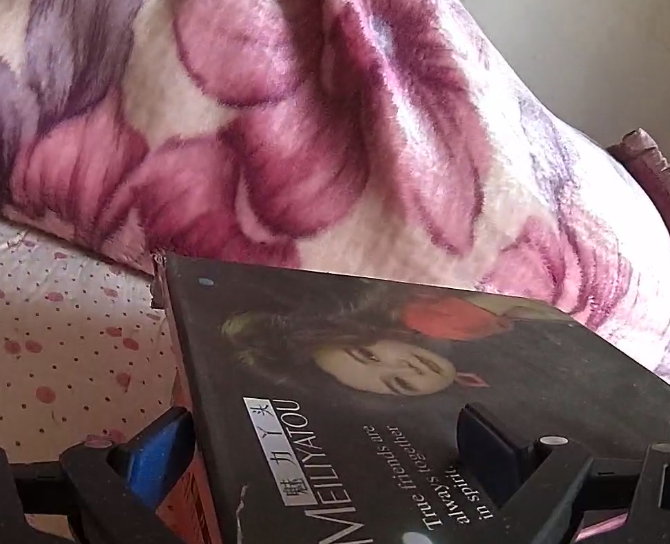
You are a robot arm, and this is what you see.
[request] Depth to the point at (250, 34), please.
[1] 39.4 cm
[2] 22.7 cm
[reply] 1
[request] Could you tell me how far apart the point at (89, 260) and the floral blanket seen at (222, 61) really are?
[1] 9.2 cm
[2] 20.3 cm
[3] 13.7 cm
[4] 6.2 cm
[reply] 2
[request] Is it the point at (555, 214) or the floral blanket seen at (222, 61) that's closer to the camera?
[1] the floral blanket seen at (222, 61)
[2] the point at (555, 214)
[reply] 1
[request] Looking at this photo, what's the depth of the point at (614, 72)?
[1] 265.9 cm
[2] 26.7 cm
[3] 123.6 cm
[4] 57.5 cm
[reply] 3
[request] How far off is the point at (173, 51) from the point at (614, 72)?
[1] 242.4 cm
[2] 132.6 cm
[3] 72.6 cm
[4] 39.7 cm
[reply] 2
